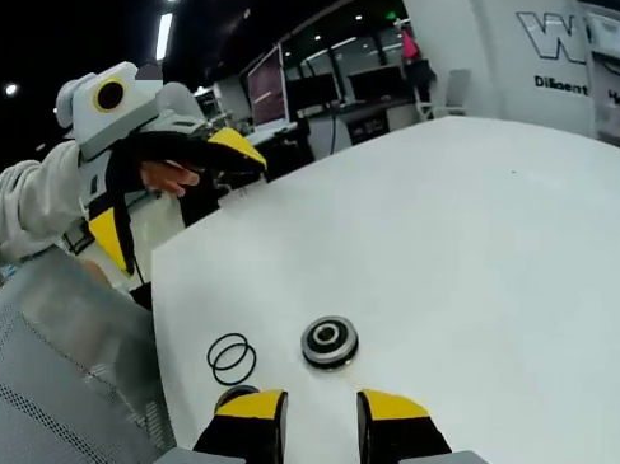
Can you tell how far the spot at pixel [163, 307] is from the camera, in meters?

0.319 m.

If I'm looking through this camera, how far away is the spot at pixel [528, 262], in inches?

7.8 in.

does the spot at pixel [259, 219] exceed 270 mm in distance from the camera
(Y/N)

Y.

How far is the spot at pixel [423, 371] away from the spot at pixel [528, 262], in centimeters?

16.1 cm.

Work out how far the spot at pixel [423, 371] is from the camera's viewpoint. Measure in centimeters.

15.3 cm.

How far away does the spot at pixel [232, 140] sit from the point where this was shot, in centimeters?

19.0 cm.

